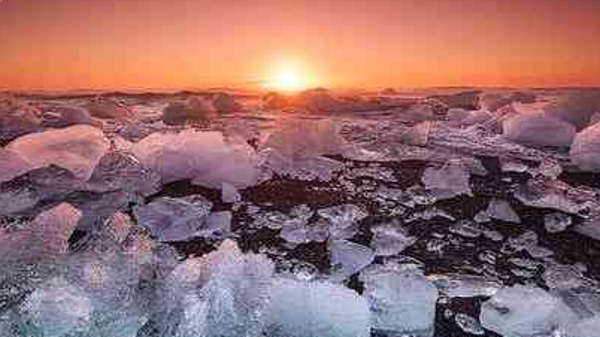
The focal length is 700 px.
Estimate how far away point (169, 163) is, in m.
3.258
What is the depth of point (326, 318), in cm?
212.6
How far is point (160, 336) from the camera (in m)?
2.062
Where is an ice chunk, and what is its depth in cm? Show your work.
Pixel: (199, 158)
Opposite edges: (133, 148), (258, 169)
Size in the image = sqrt((258 - 133)^2 + (169 - 148)^2) = 127 px
True size: about 60.0 cm
Depth = focal length * true size / size in the image = 700 * 60.0 / 127 = 330.7 cm
